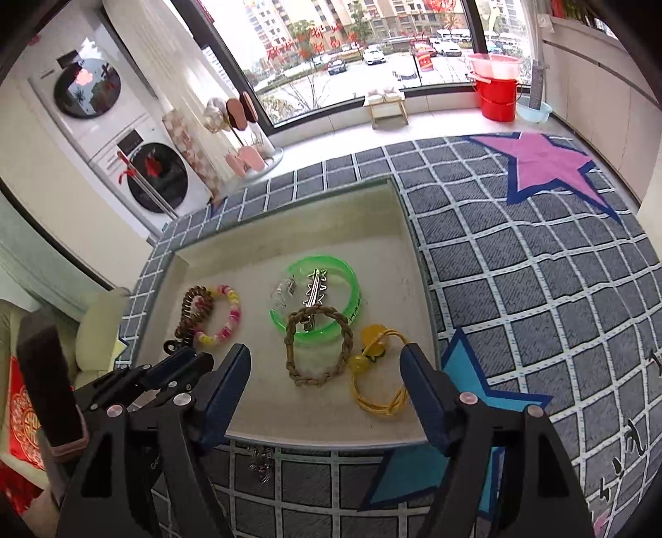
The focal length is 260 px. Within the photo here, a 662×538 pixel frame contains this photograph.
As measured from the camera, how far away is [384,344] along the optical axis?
16.8 centimetres

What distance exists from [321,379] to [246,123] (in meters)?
1.702

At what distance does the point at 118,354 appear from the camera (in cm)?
29.6

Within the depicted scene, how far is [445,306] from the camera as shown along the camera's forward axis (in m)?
0.170

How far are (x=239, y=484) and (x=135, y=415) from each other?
13.8cm

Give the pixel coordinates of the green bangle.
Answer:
(327, 265)

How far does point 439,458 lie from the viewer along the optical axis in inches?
4.58

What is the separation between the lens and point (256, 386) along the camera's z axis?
187mm

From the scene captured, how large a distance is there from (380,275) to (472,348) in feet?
0.304

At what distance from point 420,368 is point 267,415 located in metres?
0.131

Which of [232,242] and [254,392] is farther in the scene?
[232,242]

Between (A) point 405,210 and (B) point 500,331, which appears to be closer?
(B) point 500,331

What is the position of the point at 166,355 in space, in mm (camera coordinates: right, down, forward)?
(-184, 85, 248)

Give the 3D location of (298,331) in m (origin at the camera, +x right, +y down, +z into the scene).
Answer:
(-0.019, 0.036, 0.187)

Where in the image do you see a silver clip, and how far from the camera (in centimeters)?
[315,288], 21.0 centimeters

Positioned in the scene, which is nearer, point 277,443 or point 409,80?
point 277,443

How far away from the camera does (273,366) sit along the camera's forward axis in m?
0.191

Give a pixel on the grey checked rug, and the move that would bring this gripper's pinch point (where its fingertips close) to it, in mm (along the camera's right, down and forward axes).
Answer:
(517,265), offset (153, -50, 30)

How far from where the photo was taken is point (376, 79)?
4.481ft

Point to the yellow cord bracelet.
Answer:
[379,381]

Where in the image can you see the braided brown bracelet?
[319, 352]

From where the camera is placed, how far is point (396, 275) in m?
0.198
